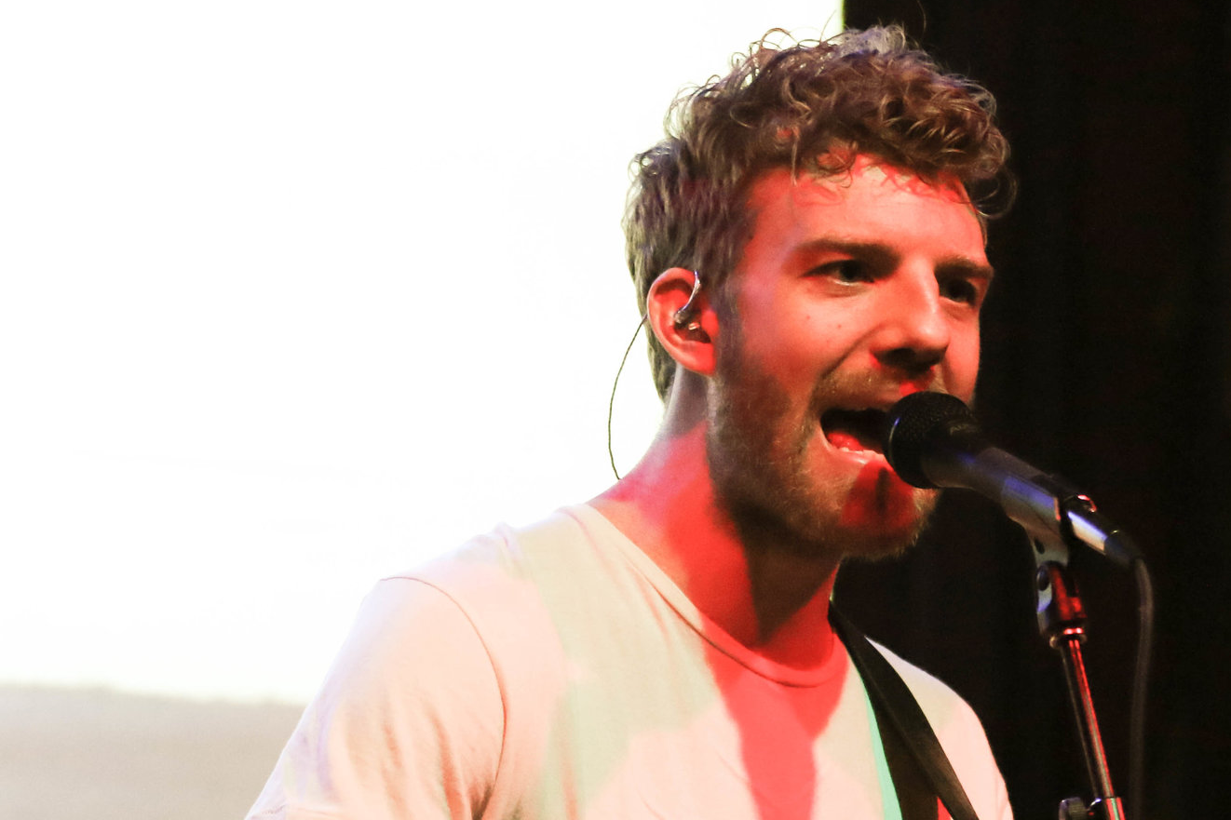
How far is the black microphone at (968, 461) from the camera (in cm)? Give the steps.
Opposite edges: (902, 399), (1128, 568)
Real size across the view ≈ 14.6 cm
Size in the image = √((1128 - 902)² + (568 - 399)²) = 282 px
Focal length ≈ 6400 px
Distance = focal length · real size / size in the image = 6400 · 14.6 / 282 = 331.3 cm
